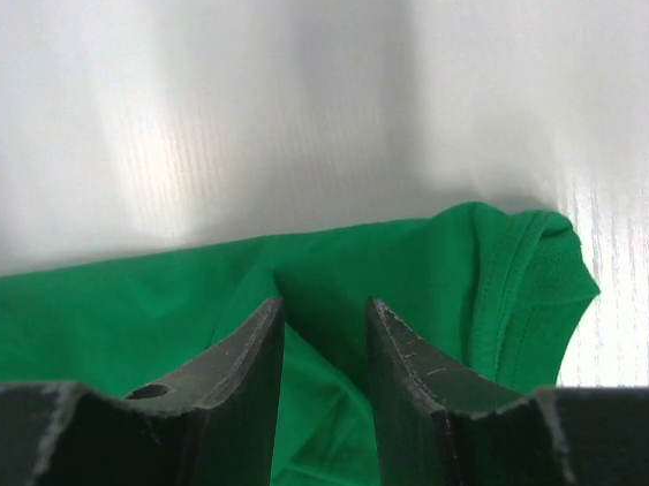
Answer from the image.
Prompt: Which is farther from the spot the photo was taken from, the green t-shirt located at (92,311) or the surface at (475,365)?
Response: The green t-shirt located at (92,311)

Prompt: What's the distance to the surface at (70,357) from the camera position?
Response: 10.3 inches

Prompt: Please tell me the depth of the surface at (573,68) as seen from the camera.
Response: 6.7 inches

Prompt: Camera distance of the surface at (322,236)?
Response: 7.5 inches

